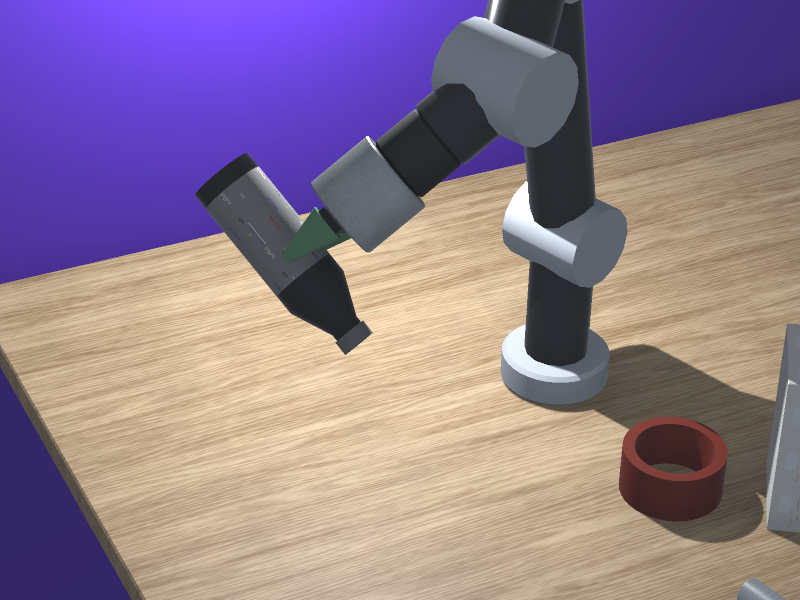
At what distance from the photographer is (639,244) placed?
2.455m

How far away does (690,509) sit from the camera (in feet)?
6.722

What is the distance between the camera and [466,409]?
219.3 cm

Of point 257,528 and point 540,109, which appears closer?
point 540,109

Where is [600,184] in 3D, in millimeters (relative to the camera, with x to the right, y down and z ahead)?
(233, -134, 2561)

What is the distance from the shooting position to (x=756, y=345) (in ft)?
7.533

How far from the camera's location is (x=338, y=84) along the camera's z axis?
2.422 meters

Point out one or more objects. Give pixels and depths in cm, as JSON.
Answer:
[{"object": "bottle", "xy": [265, 245], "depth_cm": 182.1}]

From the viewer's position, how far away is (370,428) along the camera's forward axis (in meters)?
2.164

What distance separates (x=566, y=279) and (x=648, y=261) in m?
0.316

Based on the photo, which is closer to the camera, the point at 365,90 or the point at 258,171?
the point at 258,171

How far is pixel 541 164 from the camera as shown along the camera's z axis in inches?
81.02

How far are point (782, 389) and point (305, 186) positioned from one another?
0.681m

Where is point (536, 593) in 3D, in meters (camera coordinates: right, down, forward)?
(0.122, 0.262, 1.967)

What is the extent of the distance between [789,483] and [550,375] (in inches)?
11.17

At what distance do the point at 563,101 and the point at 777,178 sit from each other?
82.1 cm

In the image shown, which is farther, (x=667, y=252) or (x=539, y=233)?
(x=667, y=252)

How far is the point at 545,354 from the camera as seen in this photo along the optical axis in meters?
2.194
